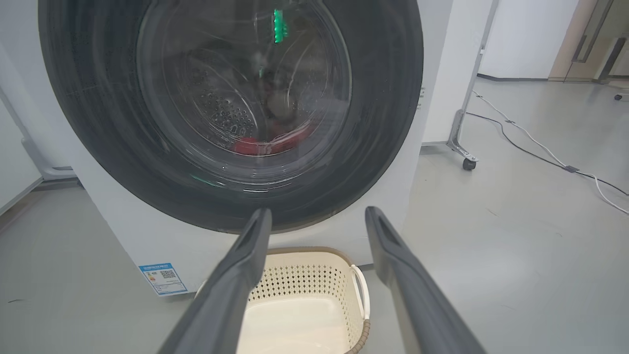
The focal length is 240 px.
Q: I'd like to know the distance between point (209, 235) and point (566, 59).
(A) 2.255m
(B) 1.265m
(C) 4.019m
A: (C) 4.019m
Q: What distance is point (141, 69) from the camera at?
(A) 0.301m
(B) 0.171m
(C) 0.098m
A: (A) 0.301m
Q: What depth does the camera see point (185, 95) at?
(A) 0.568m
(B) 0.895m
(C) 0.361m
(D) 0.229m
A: (C) 0.361m
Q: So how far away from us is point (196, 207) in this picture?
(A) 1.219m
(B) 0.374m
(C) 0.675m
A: (B) 0.374m
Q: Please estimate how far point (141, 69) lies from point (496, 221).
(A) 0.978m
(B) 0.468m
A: (A) 0.978m
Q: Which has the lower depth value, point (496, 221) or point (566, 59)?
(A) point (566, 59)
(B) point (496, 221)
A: (B) point (496, 221)
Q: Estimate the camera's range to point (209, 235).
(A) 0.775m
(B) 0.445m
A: (B) 0.445m
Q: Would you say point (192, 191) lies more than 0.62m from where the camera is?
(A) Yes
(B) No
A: (B) No
